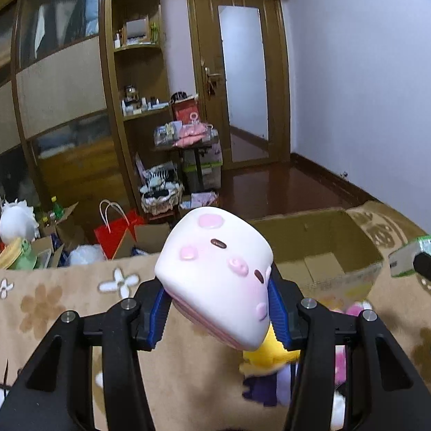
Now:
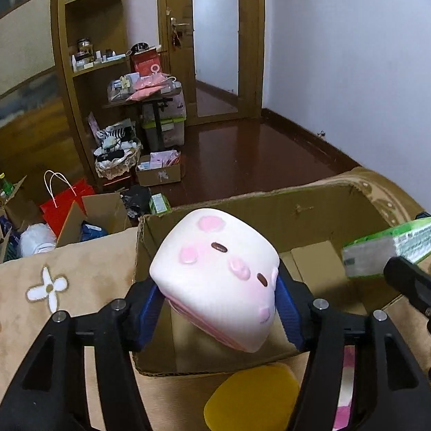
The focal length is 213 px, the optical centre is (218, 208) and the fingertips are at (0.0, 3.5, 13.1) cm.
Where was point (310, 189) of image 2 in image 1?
[318, 213]
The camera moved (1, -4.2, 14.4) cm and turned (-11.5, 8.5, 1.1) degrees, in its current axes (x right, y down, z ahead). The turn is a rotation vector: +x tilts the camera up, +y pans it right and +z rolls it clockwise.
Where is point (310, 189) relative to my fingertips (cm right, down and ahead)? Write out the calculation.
Match in image 1: (318, 213)
Lens distortion: too large to triangulate
Estimated depth ≈ 21.0 cm
Right of the camera ≈ 9.7 cm
Down from the camera ≈ -2.1 cm
Offset = (right, down, depth) − fingertips = (9.7, -2.1, 21.0) − (0.0, 3.5, 13.1) = (9.7, -5.6, 7.9) cm
If I closed now, would that point be between the fingertips? no
